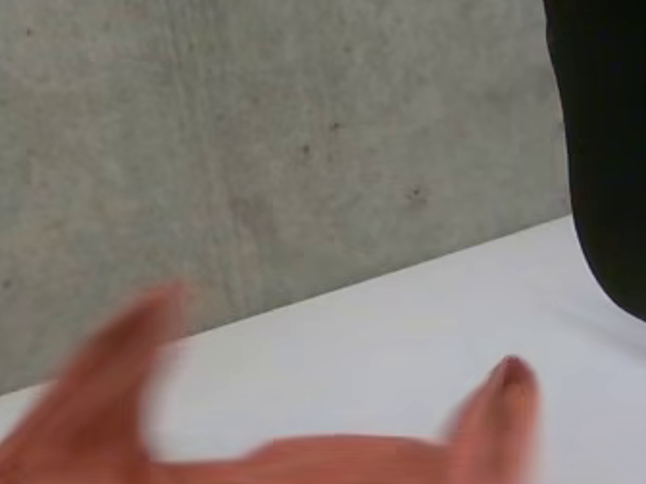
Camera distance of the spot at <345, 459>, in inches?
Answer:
Looks like 18.7 in.
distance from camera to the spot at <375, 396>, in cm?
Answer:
Somewhere near 58.1 cm.
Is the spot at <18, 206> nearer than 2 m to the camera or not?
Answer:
Yes.
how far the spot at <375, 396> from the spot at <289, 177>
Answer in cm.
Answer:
That's roughly 26.5 cm.
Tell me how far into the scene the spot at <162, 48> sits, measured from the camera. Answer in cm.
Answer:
Roughly 68.5 cm from the viewpoint.
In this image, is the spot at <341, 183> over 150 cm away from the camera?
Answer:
No.
